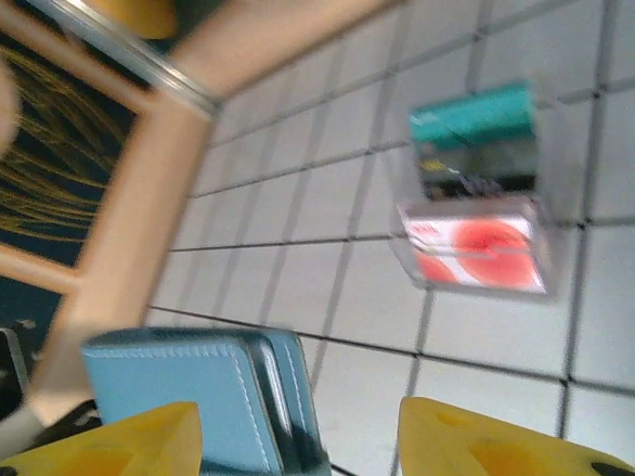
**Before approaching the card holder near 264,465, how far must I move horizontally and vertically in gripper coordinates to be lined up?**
left 0.3 in / down 1.4 in

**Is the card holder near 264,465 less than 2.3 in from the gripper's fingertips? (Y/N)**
Y

